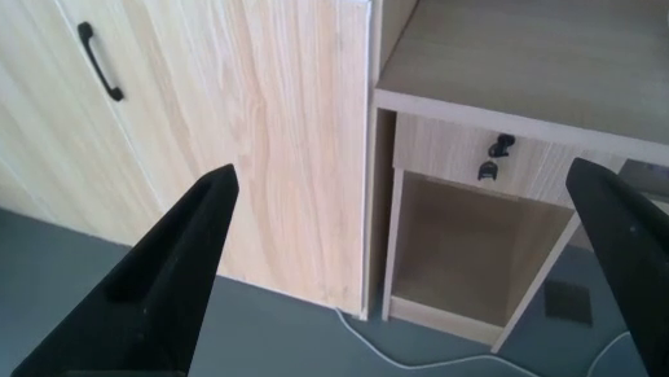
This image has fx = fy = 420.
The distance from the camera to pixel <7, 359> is 104.2 cm.
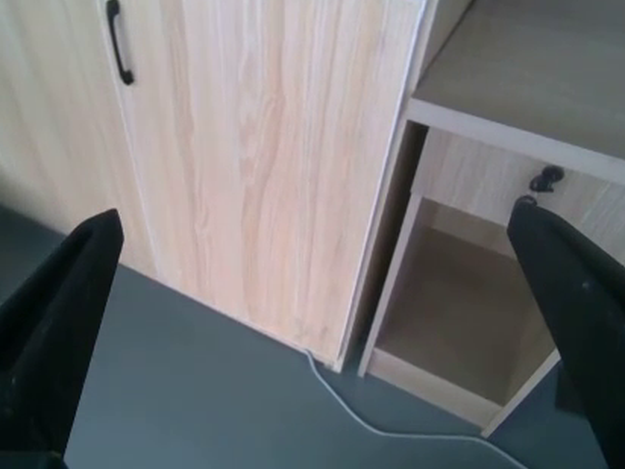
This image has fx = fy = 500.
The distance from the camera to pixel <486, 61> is 65.5 cm.
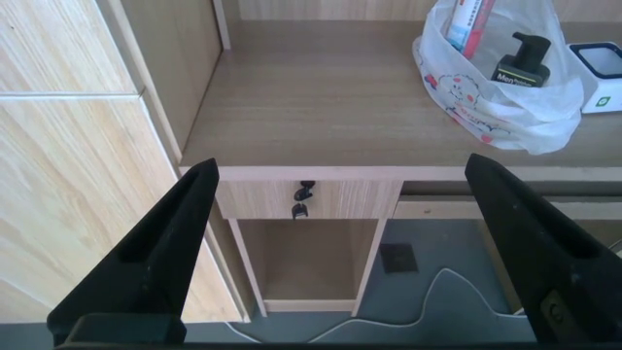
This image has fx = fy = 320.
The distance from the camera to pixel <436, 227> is 118.9 cm.
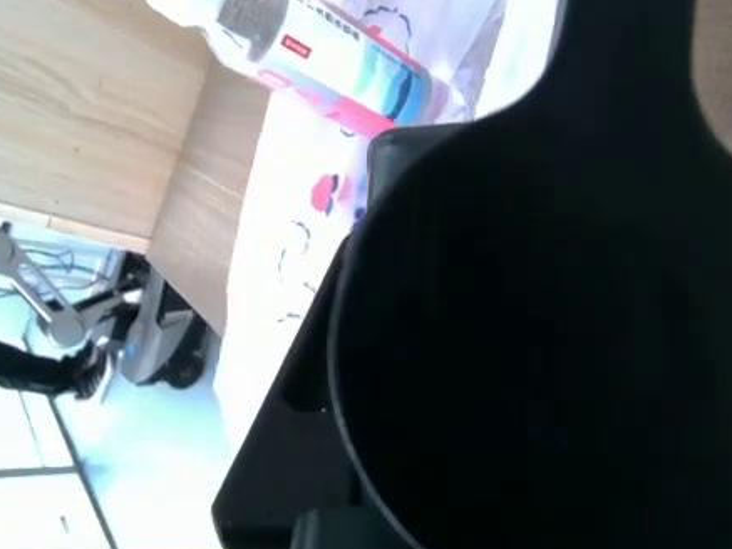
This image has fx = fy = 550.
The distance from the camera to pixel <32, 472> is 273.2 cm.
